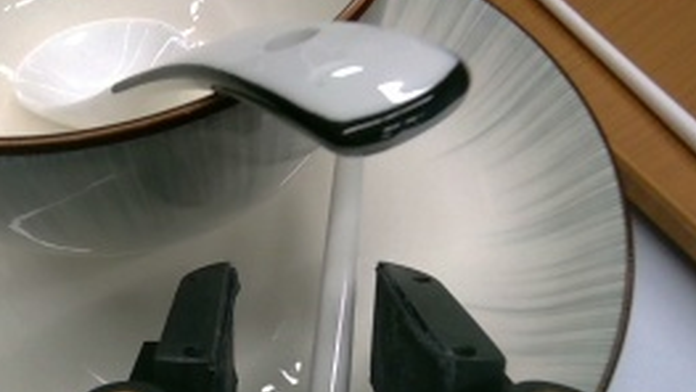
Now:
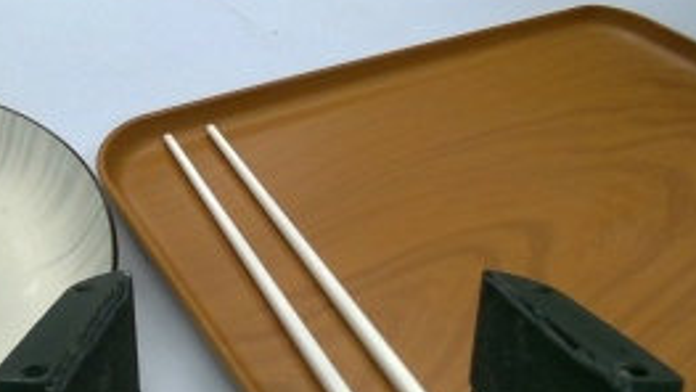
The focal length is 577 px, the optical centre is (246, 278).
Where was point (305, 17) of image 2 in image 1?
out of view
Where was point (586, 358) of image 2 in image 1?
on the gripper
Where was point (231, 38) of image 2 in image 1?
out of view
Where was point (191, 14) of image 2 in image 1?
out of view
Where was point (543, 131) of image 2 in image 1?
out of view
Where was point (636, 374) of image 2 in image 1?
on the gripper
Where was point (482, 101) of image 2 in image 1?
out of view
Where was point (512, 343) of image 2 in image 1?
on the gripper
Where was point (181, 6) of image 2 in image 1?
out of view
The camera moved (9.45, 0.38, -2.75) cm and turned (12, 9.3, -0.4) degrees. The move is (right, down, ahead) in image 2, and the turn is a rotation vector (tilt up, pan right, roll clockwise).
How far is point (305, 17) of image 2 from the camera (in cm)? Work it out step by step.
In image 1: out of view, so can't triangulate
Estimated depth ≈ 34.9 cm
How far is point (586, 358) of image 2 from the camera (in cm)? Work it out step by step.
In image 1: it moves with the camera, so can't triangulate
Estimated depth ≈ 7.4 cm
